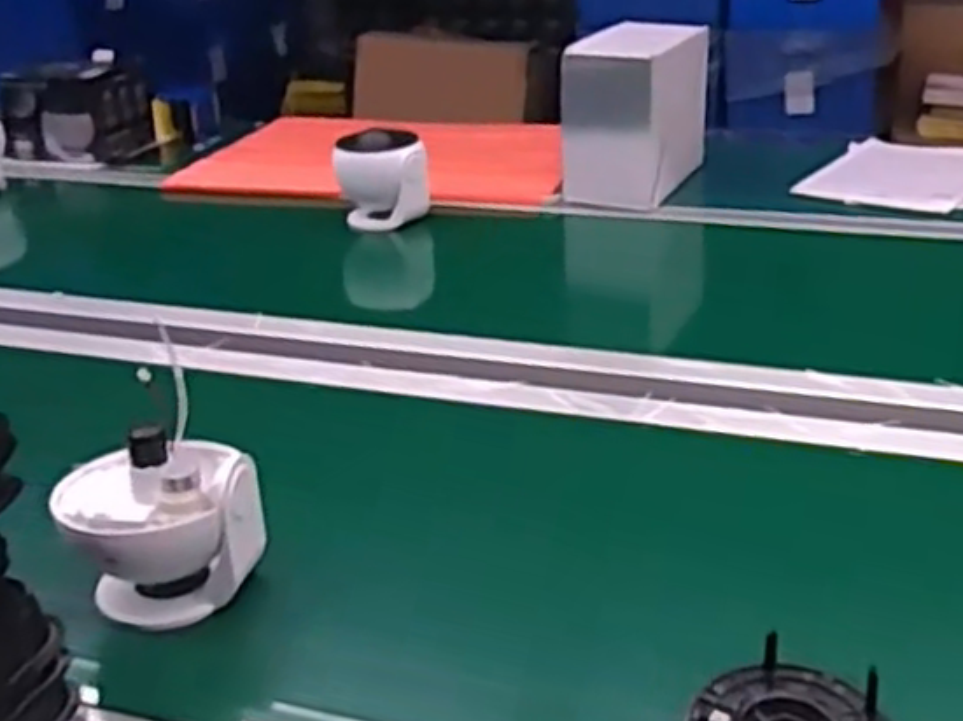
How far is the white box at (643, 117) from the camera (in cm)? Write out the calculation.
Edge pixels: (636, 22), (638, 212)
True size: about 24.7 cm
Size in the image = sqrt((638 - 636)^2 + (212 - 22)^2) = 190 px
Focal length: about 1120 px
Depth = focal length * true size / size in the image = 1120 * 24.7 / 190 = 145.6 cm
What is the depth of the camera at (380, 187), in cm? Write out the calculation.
Edge pixels: (380, 127), (380, 233)
True size: about 13.2 cm
Size in the image = 233 - 127 = 106 px
Depth = focal length * true size / size in the image = 1120 * 13.2 / 106 = 139.5 cm
